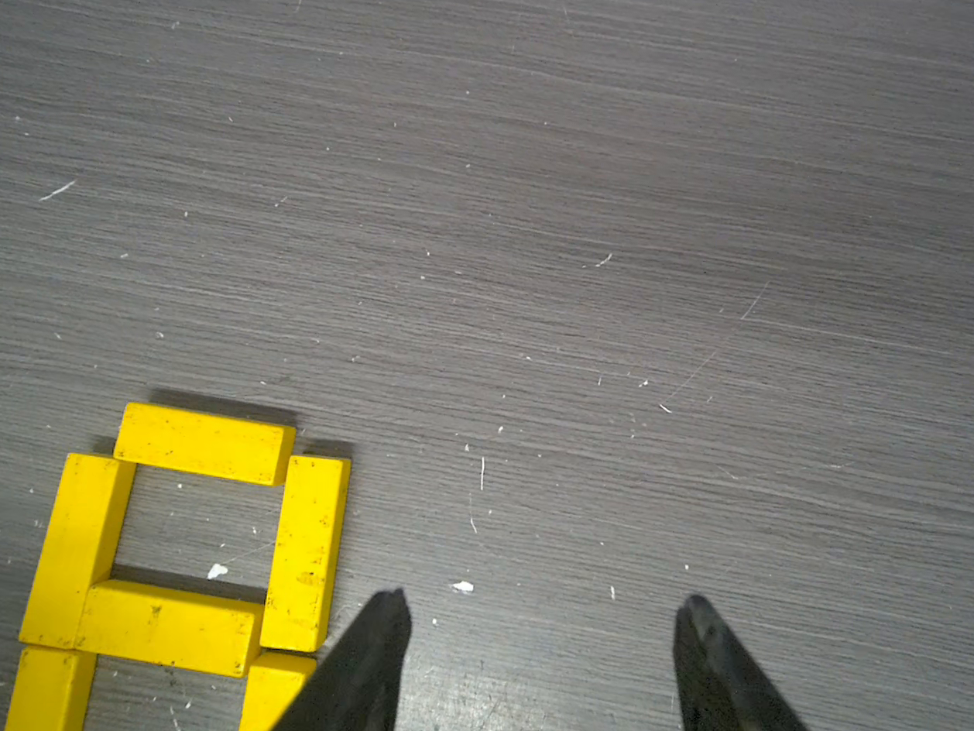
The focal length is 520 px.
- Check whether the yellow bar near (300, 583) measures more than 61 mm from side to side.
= No
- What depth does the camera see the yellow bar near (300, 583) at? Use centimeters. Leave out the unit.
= 27.5
